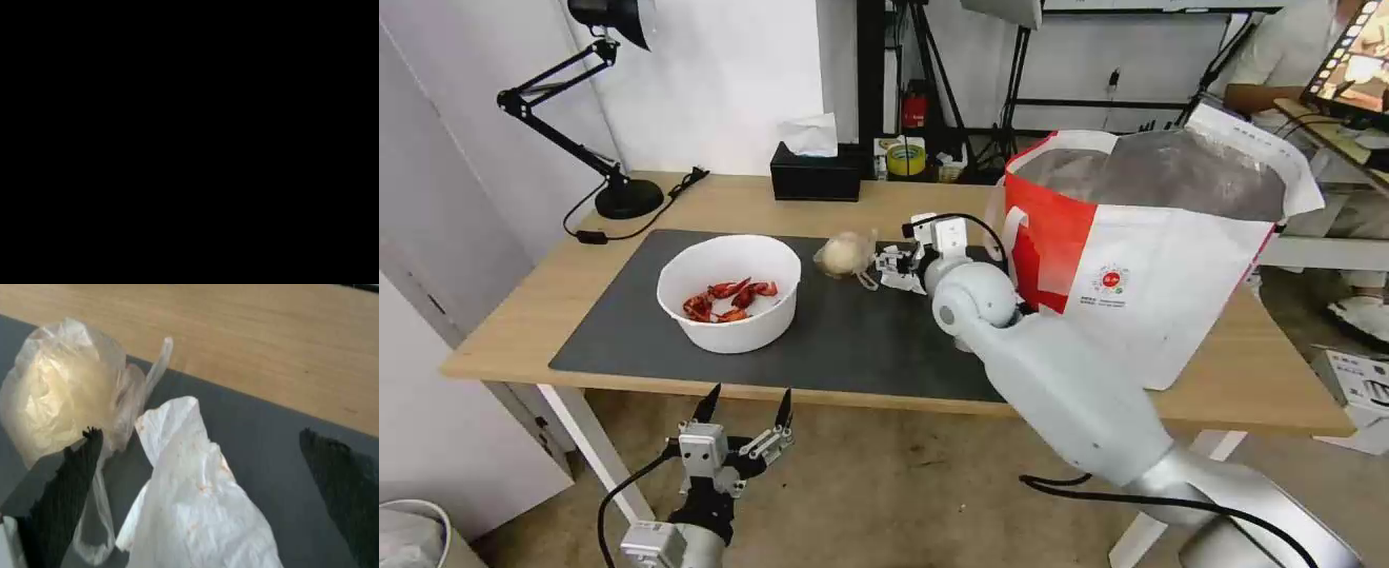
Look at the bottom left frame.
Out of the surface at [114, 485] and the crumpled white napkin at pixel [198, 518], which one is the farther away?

surface at [114, 485]

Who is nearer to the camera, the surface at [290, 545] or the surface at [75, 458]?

surface at [75, 458]

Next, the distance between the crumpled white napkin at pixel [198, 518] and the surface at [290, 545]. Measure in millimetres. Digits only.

69

